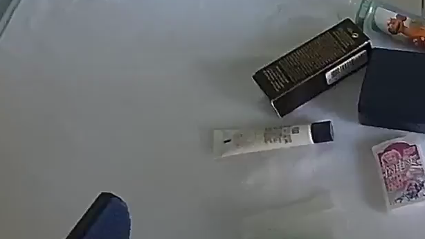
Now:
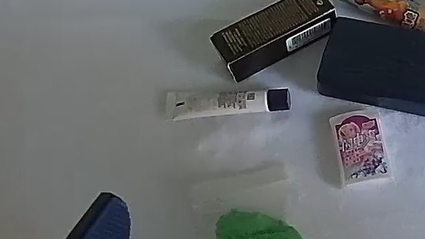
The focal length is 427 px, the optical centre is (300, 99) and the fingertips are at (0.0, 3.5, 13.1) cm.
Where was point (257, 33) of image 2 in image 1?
[297, 69]
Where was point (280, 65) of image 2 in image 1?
[322, 99]
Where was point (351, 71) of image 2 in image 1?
[389, 100]
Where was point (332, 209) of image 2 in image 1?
[378, 233]
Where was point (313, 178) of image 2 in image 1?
[359, 205]
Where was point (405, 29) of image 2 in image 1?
out of view
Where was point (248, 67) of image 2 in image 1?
[290, 102]
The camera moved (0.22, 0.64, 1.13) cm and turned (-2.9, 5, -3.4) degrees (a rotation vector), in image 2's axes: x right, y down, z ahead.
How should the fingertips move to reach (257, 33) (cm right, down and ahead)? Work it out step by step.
Same point in image 1: (297, 69)
Lens distortion: small
With the camera's turn undone = (297, 69) rotated by (2.9, -5, 3.4) degrees = (262, 46)
Shift in y = 46 - 33 = 13 px
Pixels from centre = 46 - 99 = -53 px
Depth = (focal length * move down - pixels from centre * move ahead) / shift = (427 * 0.64 - (-53) * 1.13) / 13 = (273.28 - (-59.89)) / 13 = 333.17 / 13 = 25.6 cm
Right of the camera = (x - centre x) * depth / focal length = (257 - 300) * 25.6 / 427 = -2.6 cm
Down from the camera = (y - centre y) * depth / focal length = (33 - 99) * 25.6 / 427 = -4.0 cm
From the fingertips = (right, down, depth) - fingertips = (-2.6, -4.0, 25.6) - (0.0, 3.5, 13.1) = (-2.6, -7.5, 12.5) cm
Is that point where the fingertips would close? no
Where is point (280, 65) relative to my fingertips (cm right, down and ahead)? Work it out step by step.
Same point in image 1: (322, 99)
Lens distortion: too large to triangulate
Depth ≈ 27.1 cm
Right of the camera = (x - centre x) * depth / focal length = (280 - 300) * 27.1 / 427 = -1.3 cm
Down from the camera = (y - centre y) * depth / focal length = (65 - 99) * 27.1 / 427 = -2.2 cm
From the fingertips = (right, down, depth) - fingertips = (-1.3, -2.2, 27.1) - (0.0, 3.5, 13.1) = (-1.3, -5.7, 14.0) cm
Is that point where the fingertips would close? no
